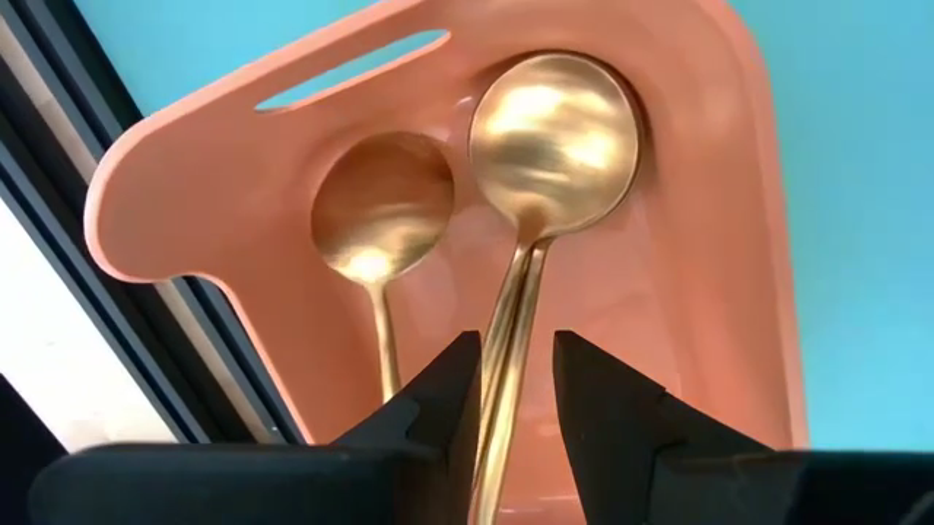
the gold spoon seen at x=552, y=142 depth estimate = 134 mm
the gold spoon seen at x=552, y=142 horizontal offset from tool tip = right 13 mm
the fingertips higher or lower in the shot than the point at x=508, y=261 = lower
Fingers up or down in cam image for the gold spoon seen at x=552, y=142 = up
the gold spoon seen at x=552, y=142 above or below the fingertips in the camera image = above
